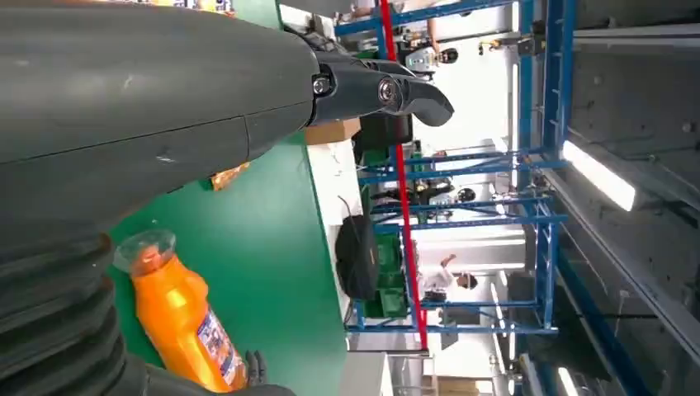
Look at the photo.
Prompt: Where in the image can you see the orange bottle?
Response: 177,322

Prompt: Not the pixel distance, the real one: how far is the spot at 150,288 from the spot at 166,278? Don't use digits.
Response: Seventeen millimetres.

